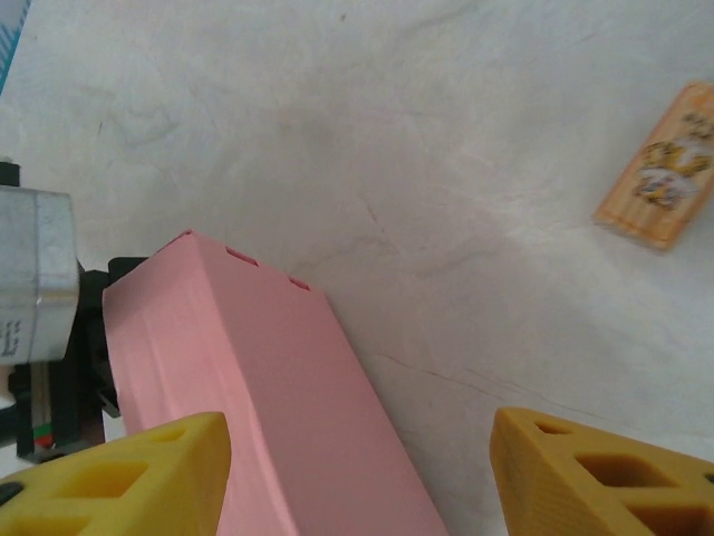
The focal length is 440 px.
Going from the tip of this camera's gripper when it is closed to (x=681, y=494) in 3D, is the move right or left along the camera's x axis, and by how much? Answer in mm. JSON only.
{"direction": "right", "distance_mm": 43}

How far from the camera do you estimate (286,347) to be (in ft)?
0.539

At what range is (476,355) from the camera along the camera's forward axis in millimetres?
201

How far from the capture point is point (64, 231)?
0.127 m

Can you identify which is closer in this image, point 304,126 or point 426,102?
point 426,102

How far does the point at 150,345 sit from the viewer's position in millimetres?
146

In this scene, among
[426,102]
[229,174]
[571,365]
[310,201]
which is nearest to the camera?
[571,365]

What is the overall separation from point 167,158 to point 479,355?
26.8 centimetres

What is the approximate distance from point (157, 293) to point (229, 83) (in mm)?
211

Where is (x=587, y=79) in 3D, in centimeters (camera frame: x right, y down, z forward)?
(10.4, -8.4, 19.3)

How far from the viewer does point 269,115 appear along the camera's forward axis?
0.285 m

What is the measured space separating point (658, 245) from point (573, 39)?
0.339ft

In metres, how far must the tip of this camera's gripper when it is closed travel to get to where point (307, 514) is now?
0.043

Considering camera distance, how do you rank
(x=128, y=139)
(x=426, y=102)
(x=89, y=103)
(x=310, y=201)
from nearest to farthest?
(x=426, y=102)
(x=310, y=201)
(x=128, y=139)
(x=89, y=103)

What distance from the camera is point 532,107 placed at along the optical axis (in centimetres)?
20.3

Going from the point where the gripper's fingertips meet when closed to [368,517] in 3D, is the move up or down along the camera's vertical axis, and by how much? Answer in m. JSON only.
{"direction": "down", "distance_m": 0.047}

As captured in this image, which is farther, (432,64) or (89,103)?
(89,103)

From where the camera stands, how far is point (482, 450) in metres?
0.194

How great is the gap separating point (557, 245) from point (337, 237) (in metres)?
0.113

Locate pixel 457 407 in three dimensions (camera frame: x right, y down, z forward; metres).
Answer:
(0.049, 0.064, 0.202)

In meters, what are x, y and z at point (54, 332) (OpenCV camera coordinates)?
(-0.088, 0.019, 0.128)

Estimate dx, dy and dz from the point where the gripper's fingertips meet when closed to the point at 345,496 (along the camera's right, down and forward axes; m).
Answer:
(-0.004, 0.038, 0.047)

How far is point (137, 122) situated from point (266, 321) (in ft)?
0.920

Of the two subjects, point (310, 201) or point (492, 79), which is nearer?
point (492, 79)

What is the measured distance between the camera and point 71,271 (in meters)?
0.123

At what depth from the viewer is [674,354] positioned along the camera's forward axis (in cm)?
16.5

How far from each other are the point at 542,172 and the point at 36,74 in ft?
1.724
